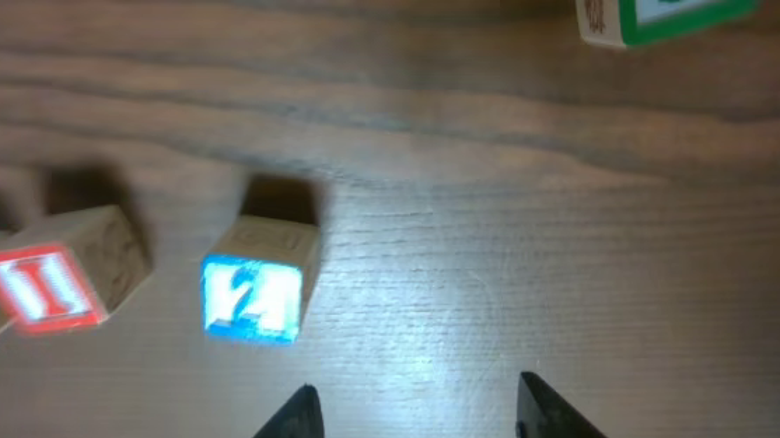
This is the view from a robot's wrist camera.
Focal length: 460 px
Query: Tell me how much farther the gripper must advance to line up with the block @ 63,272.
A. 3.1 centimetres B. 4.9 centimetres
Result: B
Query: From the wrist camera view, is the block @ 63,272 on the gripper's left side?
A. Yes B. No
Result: A
